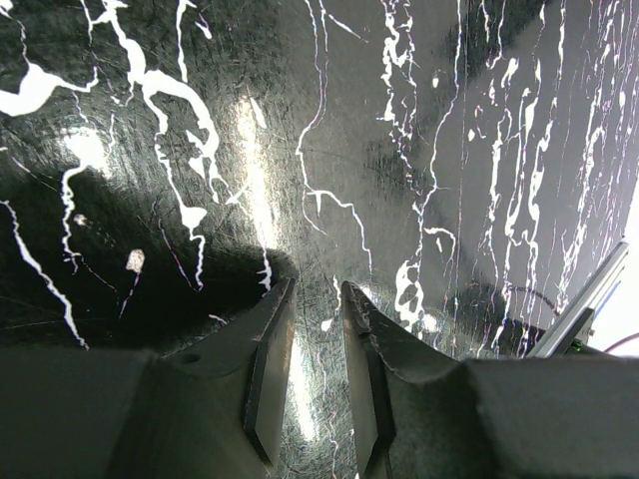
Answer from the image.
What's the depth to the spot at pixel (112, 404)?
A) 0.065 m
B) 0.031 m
B) 0.031 m
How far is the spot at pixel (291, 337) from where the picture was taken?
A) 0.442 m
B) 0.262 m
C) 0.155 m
C) 0.155 m
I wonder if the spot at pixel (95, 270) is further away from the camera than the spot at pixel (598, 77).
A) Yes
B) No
B) No
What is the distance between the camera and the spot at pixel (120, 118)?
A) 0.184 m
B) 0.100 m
B) 0.100 m
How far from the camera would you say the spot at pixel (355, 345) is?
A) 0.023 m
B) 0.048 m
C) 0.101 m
C) 0.101 m
